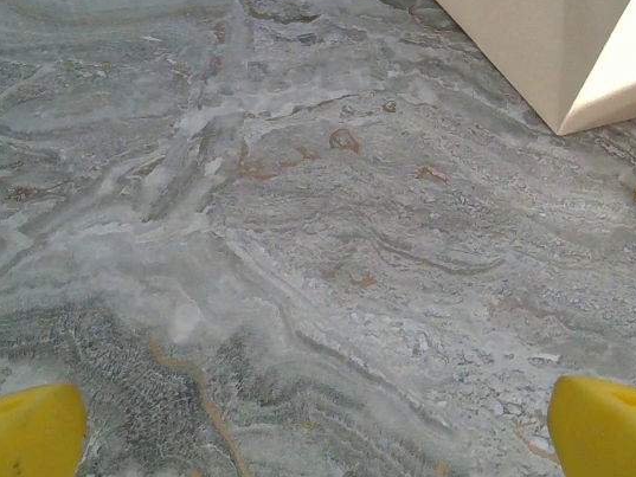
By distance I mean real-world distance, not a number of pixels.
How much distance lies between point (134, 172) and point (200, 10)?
137mm

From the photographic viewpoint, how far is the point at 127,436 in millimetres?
141

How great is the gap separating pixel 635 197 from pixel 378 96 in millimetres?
123

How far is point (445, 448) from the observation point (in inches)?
5.54

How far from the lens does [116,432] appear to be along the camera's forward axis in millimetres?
141

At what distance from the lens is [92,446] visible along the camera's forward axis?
13.9 centimetres

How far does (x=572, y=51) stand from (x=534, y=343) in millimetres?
131

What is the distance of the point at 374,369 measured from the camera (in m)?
0.154

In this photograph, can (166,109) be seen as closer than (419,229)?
No

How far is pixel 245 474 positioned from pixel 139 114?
0.565 ft

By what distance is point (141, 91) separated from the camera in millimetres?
236

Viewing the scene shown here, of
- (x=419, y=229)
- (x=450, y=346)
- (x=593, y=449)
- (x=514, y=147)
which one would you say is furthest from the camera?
(x=514, y=147)

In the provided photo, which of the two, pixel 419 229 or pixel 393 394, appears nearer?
pixel 393 394

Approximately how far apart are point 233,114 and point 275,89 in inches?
1.08

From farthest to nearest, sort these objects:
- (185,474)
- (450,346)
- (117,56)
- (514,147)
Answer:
(117,56) → (514,147) → (450,346) → (185,474)

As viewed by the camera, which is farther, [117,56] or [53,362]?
[117,56]

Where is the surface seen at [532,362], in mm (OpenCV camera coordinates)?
(71, 41, 156)

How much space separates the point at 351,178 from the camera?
0.667ft

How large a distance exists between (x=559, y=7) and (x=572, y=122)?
5.1 cm

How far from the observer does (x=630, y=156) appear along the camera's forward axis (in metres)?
0.213

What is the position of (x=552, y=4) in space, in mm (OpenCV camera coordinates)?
(107, -107, 212)

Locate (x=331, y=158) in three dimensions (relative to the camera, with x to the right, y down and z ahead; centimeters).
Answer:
(0.6, -3.6, 21.0)

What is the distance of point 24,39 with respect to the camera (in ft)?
0.861
